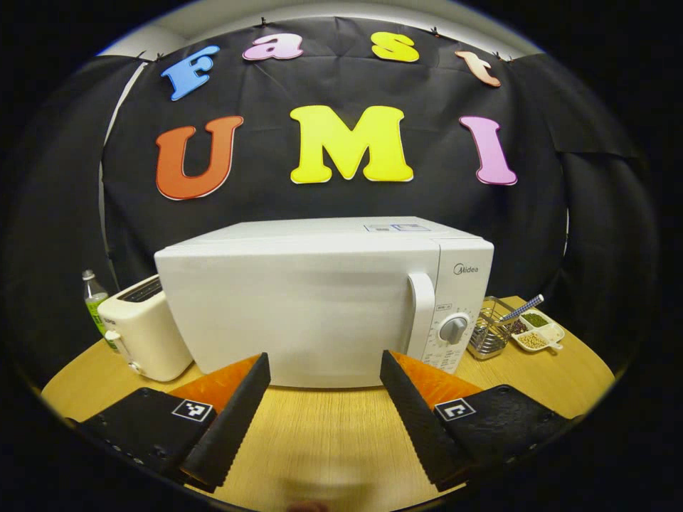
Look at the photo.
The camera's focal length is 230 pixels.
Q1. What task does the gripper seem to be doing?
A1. Approaching the microwave, perhaps to open it.

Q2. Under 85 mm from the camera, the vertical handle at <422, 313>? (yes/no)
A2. no

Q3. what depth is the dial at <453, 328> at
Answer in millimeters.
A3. 224 mm

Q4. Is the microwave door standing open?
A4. No, the microwave door is closed.

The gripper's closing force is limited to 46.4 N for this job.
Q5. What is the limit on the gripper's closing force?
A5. The gripper's closing force is limited to 46.4 N.

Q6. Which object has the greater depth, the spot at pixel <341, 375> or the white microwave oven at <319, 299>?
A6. the spot at pixel <341, 375>

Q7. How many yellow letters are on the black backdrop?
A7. There are two yellow letters on the backdrop.

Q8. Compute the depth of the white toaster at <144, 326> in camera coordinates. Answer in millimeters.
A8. 207 mm

